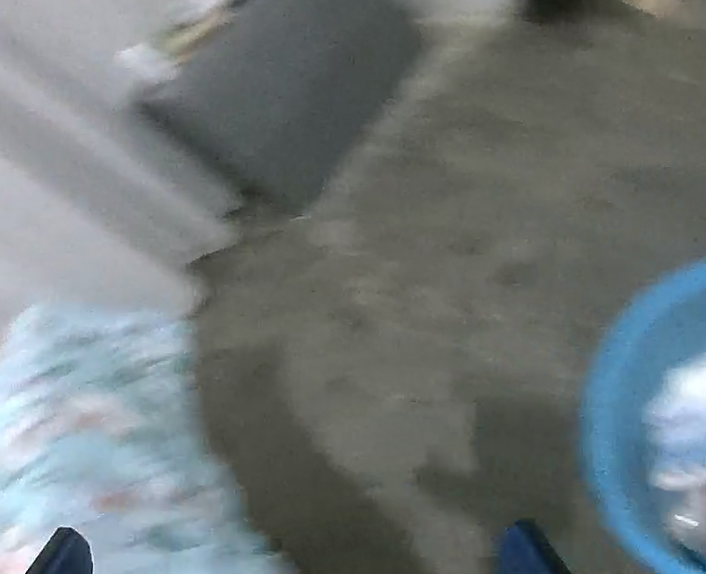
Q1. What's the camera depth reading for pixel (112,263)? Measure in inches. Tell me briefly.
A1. 46.5 in from the camera.

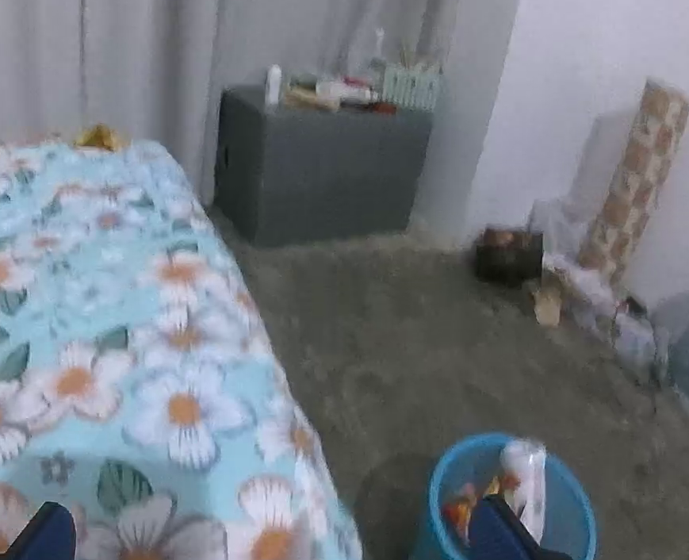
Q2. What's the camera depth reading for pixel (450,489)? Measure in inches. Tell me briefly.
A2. 24.8 in from the camera.

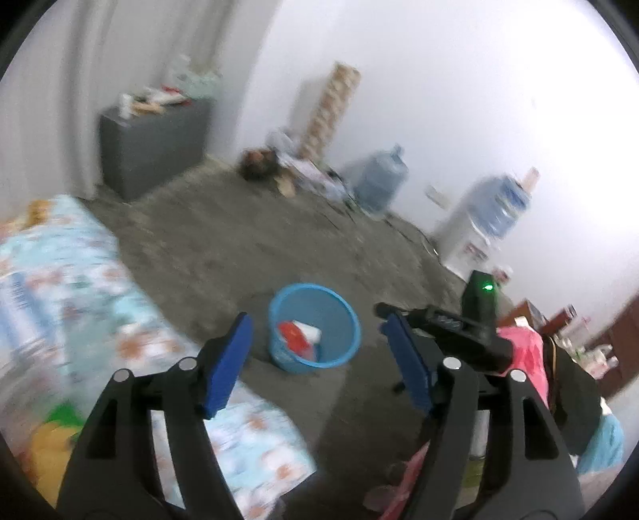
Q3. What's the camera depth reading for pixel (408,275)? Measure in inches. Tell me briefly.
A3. 50.9 in from the camera.

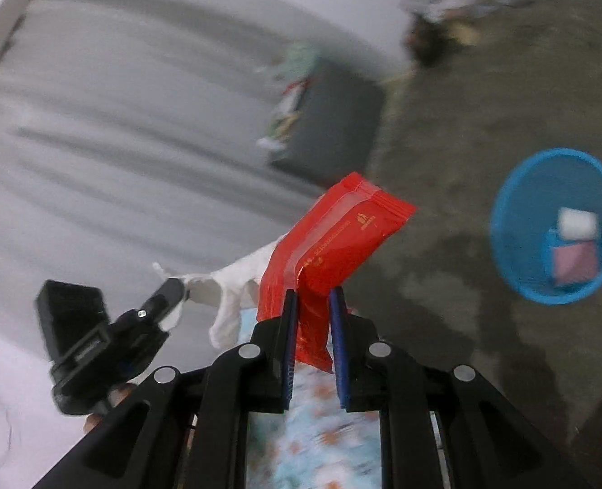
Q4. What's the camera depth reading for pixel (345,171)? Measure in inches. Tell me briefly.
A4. 48.4 in from the camera.

